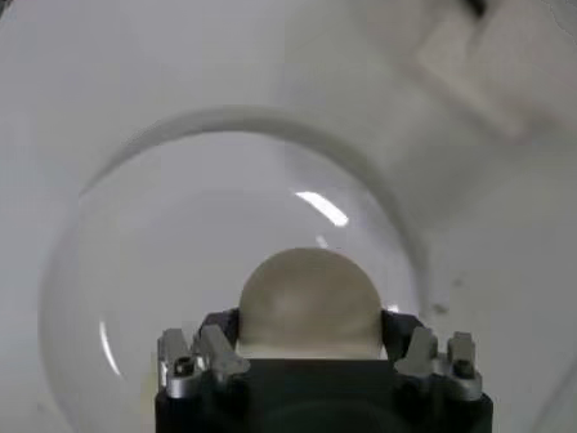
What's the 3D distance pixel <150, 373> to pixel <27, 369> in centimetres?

About 10.4cm, straight-line.

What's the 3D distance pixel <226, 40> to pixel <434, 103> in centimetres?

About 18.8cm, straight-line.

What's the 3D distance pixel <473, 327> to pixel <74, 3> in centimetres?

About 44.6cm, straight-line.

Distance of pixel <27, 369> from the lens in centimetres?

Around 36.3cm.

